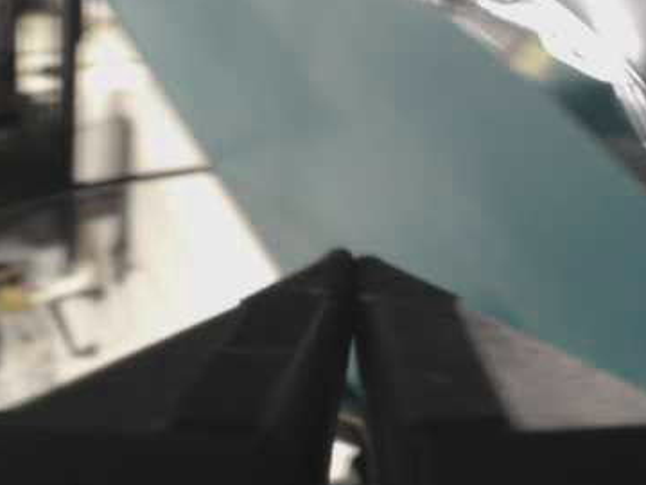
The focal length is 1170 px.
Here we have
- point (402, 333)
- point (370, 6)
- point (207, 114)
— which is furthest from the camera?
point (207, 114)

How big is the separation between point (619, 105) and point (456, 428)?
235 millimetres

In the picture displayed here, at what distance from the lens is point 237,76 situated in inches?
20.82

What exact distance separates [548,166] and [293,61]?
0.165 metres

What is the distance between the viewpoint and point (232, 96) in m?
0.537

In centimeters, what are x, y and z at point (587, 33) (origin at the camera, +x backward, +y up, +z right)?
(-31.6, 5.7, 7.2)

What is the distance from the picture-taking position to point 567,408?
3.63 inches

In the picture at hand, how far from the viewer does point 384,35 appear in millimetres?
411

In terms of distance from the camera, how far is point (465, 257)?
0.388m

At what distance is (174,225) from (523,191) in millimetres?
2229

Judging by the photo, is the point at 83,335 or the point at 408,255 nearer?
the point at 408,255

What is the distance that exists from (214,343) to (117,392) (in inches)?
0.59

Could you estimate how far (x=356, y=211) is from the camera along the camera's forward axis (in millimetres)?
452

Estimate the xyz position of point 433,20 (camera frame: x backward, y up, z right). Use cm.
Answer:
(-38.4, 7.3, 3.6)

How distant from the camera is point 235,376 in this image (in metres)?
0.104

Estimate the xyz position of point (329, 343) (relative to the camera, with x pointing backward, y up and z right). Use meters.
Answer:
(-0.133, -0.012, 0.001)

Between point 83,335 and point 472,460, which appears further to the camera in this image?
point 83,335

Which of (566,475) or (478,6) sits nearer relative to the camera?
(566,475)

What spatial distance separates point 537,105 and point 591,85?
0.082 feet

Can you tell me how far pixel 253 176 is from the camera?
1.744 feet

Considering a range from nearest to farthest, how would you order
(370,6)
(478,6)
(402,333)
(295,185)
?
(402,333), (478,6), (370,6), (295,185)

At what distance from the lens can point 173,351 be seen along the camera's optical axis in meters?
0.110
